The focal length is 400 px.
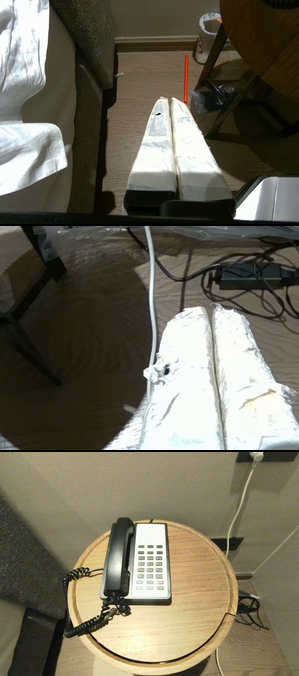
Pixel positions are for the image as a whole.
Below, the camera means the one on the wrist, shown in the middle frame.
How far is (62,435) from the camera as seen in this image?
679mm

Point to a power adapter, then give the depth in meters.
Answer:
(257, 275), 0.730 meters

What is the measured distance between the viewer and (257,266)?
740 millimetres

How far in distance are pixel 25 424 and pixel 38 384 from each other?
2.78 inches

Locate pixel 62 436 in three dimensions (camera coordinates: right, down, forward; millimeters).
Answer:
(-147, 166, 678)

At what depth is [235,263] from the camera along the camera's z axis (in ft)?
2.464

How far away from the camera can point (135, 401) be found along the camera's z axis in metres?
0.700

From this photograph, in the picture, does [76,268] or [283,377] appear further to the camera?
[76,268]

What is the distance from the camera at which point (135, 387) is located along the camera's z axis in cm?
71.6

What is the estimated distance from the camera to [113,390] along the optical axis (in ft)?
2.345

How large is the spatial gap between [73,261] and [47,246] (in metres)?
0.130

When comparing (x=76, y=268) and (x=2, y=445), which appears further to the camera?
(x=76, y=268)

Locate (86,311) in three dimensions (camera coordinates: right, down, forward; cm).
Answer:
(-12.6, -5.1, 79.8)

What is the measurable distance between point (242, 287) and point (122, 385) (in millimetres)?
285

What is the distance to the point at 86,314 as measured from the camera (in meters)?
0.797

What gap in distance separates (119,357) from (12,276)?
0.969 feet

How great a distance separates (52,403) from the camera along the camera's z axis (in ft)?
2.324
